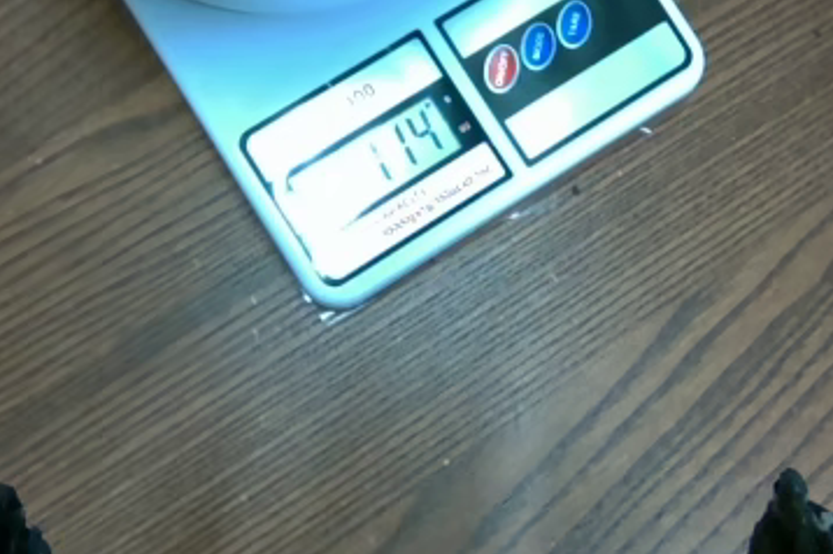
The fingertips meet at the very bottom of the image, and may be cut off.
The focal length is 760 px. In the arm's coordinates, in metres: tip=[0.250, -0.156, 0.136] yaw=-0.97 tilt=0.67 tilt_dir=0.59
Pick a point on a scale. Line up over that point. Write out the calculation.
Scale: pixel (408, 77)
Where the gripper would land: (395, 468)
Offset right in the image ≈ 0.002 m
Offset up in the image ≈ 0.120 m
Image right, in the arm's axes = (cos(yaw), sin(yaw)) = (cos(-0.97), sin(-0.97)) = (0.565, -0.825)
Image up, in the arm's axes = (-sin(yaw), cos(yaw)) = (0.825, 0.565)
Move = offset right * image right + offset up * image up = 0.002 * (0.565, -0.825) + 0.120 * (0.825, 0.565) = (0.100, 0.066) m
Target = tip + move = (0.250, -0.156) + (0.100, 0.066) = (0.350, -0.090) m
Length of the move = sqrt(0.100^2 + 0.066^2) = 0.120 m
Lined up already (within 0.02 m)? 0.120 >= 0.02, so no
